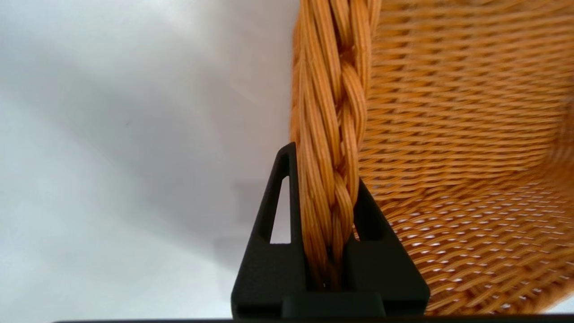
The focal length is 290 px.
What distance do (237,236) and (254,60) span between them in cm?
9.9

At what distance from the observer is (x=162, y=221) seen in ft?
0.493

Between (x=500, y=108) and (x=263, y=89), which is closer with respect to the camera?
(x=263, y=89)

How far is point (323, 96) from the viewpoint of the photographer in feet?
0.240

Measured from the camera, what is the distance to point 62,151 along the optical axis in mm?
122

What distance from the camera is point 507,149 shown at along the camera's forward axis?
195 millimetres

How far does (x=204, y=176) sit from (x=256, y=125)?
38 mm

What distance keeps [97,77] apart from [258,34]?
0.070 meters

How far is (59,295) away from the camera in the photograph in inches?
5.65

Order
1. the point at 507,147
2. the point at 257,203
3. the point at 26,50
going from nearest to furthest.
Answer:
1. the point at 26,50
2. the point at 257,203
3. the point at 507,147

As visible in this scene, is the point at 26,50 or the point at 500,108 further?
the point at 500,108

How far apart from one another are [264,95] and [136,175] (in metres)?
0.072

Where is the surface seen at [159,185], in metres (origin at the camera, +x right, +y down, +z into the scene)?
(-0.065, 0.010, 0.143)

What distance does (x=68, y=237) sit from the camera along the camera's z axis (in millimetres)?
135

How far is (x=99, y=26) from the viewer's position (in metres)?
0.111

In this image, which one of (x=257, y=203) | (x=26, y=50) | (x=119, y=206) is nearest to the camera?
(x=26, y=50)

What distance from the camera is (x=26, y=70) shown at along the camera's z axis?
108 millimetres

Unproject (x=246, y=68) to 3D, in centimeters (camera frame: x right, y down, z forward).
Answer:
(-2.1, -4.6, 13.8)

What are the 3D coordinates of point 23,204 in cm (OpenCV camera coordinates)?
(-11.5, 1.7, 12.3)

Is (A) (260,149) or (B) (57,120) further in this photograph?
(A) (260,149)

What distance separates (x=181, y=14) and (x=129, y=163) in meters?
0.070

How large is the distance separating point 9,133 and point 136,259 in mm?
79

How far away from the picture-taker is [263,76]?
14.3 centimetres
